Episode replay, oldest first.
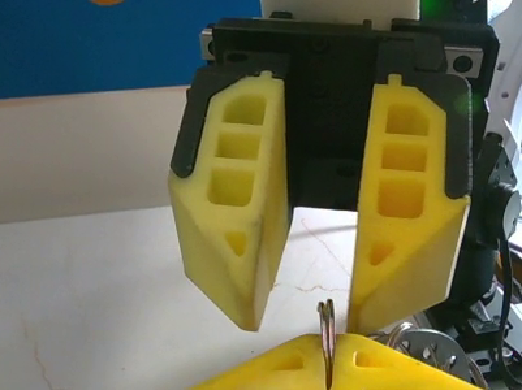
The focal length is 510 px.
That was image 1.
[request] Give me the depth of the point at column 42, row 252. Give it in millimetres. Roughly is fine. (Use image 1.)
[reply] 571 millimetres.
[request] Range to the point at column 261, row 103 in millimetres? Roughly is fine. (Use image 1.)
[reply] 136 millimetres.
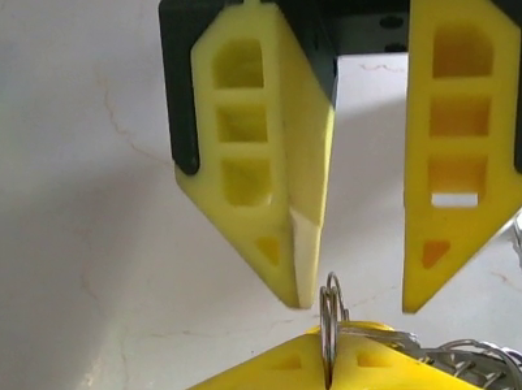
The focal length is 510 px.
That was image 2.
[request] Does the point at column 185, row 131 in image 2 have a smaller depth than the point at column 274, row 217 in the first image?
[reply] Yep.
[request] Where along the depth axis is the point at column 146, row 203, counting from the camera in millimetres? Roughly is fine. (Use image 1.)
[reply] 732 millimetres.
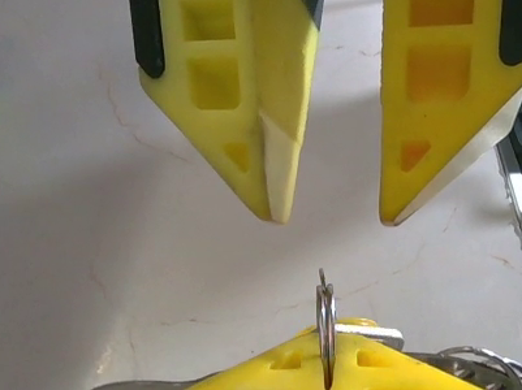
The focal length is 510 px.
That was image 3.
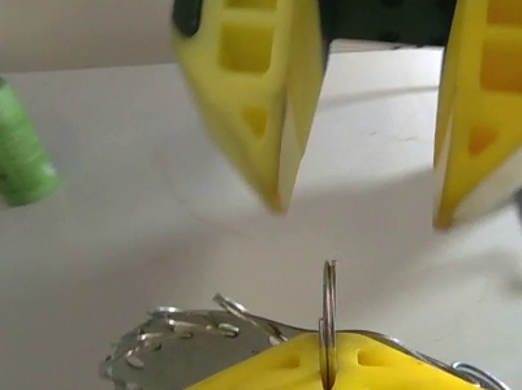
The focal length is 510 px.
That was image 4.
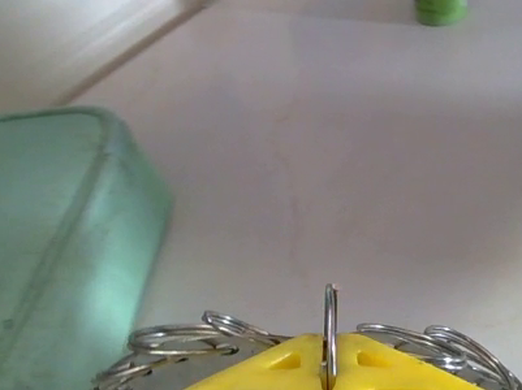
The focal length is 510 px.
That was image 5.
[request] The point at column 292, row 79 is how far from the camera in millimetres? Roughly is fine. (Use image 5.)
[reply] 487 millimetres.
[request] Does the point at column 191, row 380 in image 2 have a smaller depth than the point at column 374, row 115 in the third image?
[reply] Yep.
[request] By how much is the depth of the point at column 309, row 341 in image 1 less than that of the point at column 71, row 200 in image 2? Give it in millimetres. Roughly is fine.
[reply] 285 millimetres.
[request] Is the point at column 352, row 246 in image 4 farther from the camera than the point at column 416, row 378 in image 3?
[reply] Yep.
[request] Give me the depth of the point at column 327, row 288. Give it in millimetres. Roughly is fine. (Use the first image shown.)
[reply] 472 millimetres.
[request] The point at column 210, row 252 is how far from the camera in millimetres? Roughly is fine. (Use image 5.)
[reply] 381 millimetres.
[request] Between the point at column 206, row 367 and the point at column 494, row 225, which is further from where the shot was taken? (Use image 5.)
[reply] The point at column 494, row 225.
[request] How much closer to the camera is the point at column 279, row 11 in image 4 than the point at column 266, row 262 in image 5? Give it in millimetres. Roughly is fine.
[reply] 262 millimetres.
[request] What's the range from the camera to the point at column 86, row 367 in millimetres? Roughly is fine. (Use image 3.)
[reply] 290 millimetres.
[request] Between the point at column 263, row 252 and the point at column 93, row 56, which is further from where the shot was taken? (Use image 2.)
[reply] The point at column 93, row 56.
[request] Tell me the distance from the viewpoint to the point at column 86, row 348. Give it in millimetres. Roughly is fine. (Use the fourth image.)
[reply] 360 millimetres.
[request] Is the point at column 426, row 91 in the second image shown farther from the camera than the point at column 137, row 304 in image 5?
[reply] Nope.
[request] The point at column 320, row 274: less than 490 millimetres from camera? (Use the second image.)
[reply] Yep.
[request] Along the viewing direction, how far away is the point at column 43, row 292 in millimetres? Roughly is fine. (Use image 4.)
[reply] 405 millimetres.
